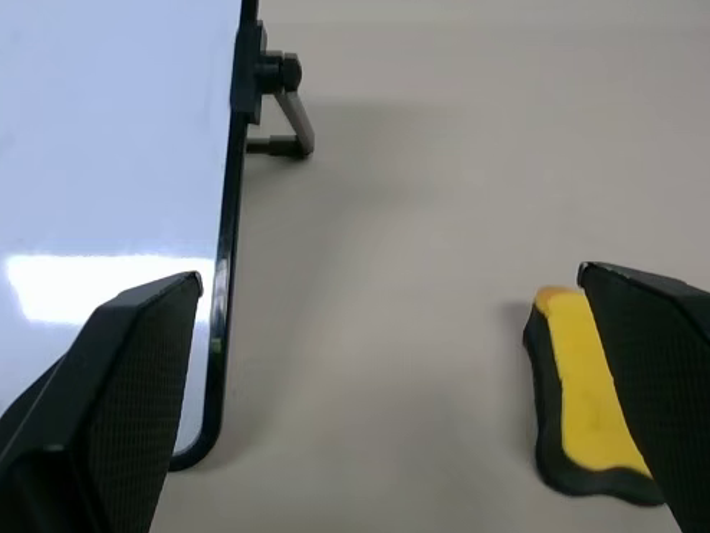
Input: Camera distance of the eraser seen at (581, 382)? Answer in centimeters. Reply in plain English.
Output: Measured from the camera, the eraser seen at (581, 382) is 19.9 cm away.
Input: Looking at this photo, what's the depth of pixel (508, 441)? Answer in centimeters. Reply in plain English.
Output: Looking through the camera, pixel (508, 441) is about 19.7 cm away.
Input: How far back from the lens is pixel (130, 277)? Answer in centimeters. Reply in plain English.
Output: From the lens, pixel (130, 277) is about 17.9 cm away.
Input: What distance is pixel (51, 46) from the camera at? Answer in centimeters. Reply in plain English.
Output: The photo places pixel (51, 46) at a depth of 19.4 cm.
Input: I need to know which of pixel (469, 355) and pixel (58, 219) is farther from the camera. Reply in plain English.
Output: Given pixel (469, 355) and pixel (58, 219), the farther one from the lens is pixel (469, 355).
Input: How far from the camera would you say pixel (78, 12) is? Answer in centimeters. Reply in plain English.
Output: The range from the camera to pixel (78, 12) is 19.7 cm.
